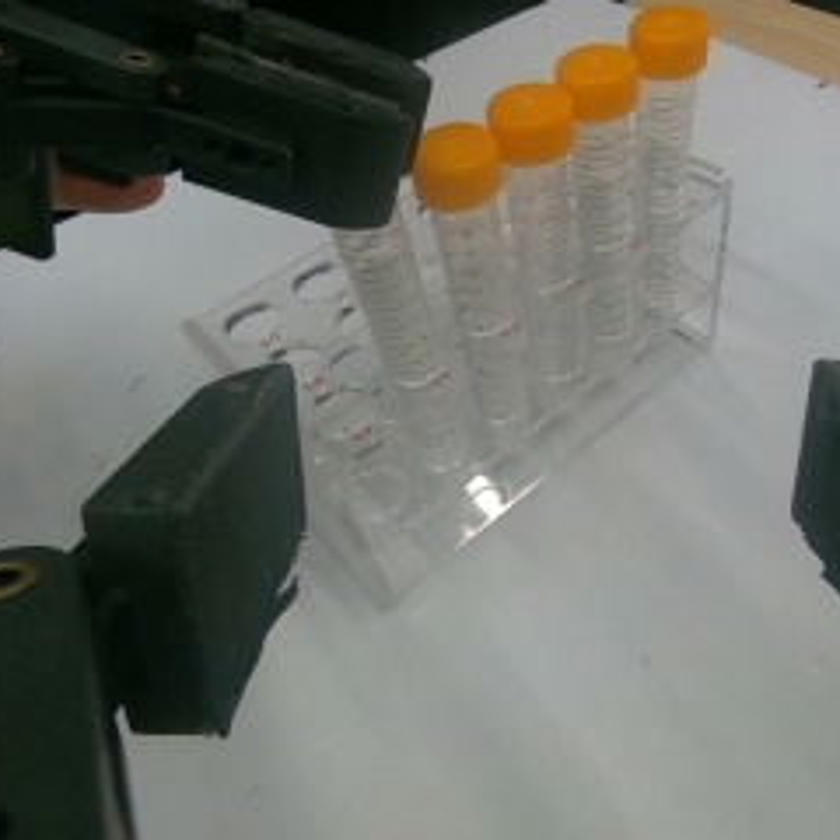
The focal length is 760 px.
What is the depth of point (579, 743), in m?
0.20
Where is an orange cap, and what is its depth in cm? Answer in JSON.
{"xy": [596, 68], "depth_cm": 18.7}
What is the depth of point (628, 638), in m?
0.22
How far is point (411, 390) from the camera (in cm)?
19.9
